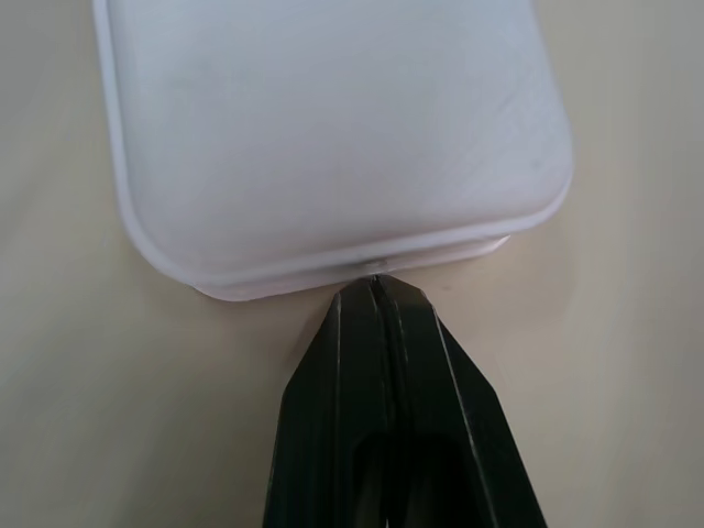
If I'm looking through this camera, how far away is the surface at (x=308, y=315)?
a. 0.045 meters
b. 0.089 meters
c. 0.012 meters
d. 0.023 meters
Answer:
b. 0.089 meters
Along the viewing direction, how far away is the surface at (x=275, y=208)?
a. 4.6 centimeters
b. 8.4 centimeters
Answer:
b. 8.4 centimeters
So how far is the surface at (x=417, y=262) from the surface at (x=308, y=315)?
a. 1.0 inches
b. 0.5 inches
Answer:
a. 1.0 inches
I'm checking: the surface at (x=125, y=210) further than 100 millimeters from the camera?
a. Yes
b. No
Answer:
b. No
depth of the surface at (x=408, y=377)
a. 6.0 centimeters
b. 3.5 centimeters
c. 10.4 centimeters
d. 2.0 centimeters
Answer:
a. 6.0 centimeters
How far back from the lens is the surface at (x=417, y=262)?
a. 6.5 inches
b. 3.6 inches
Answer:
b. 3.6 inches
